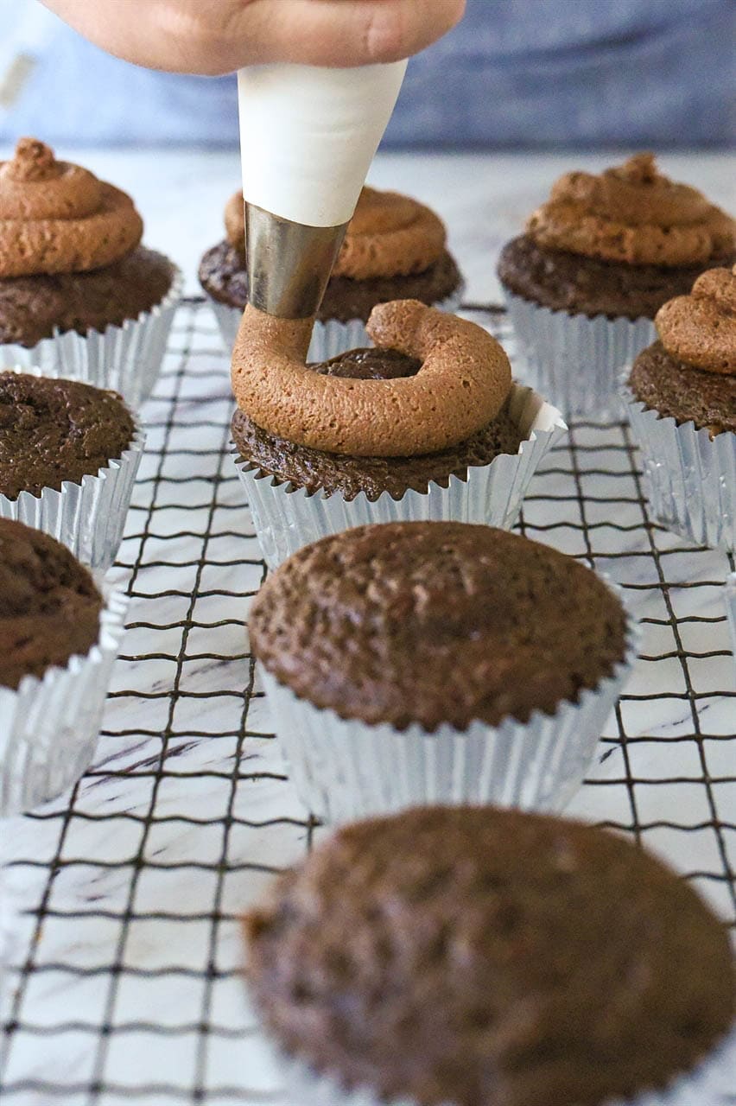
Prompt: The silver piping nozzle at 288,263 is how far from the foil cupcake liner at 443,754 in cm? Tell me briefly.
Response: Just about 12.0 centimetres.

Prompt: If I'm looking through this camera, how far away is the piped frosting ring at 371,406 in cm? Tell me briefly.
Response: That's 42.9 centimetres.

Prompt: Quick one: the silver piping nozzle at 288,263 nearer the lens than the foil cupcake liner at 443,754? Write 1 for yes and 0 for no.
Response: 0

